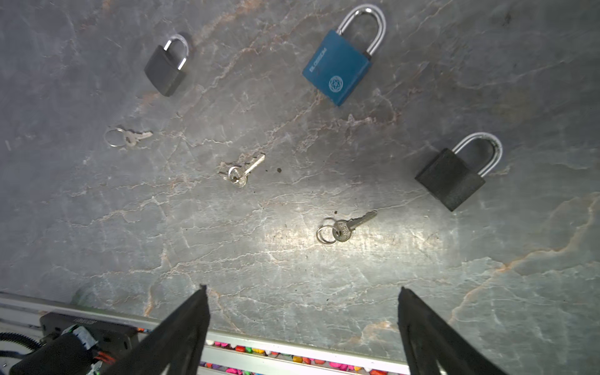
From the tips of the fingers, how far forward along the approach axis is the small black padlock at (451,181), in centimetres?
6.5 cm
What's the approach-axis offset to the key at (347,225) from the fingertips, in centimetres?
8.2 cm
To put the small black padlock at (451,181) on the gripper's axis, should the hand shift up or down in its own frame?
Up
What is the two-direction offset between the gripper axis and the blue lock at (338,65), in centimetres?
2.7 cm to the right, then 8.8 cm up
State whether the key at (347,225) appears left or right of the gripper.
Right
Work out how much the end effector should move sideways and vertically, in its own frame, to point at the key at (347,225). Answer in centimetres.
3.9 cm to the right, then 2.5 cm down
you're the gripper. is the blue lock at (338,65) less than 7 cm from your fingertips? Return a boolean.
False
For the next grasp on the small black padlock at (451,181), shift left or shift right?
Right
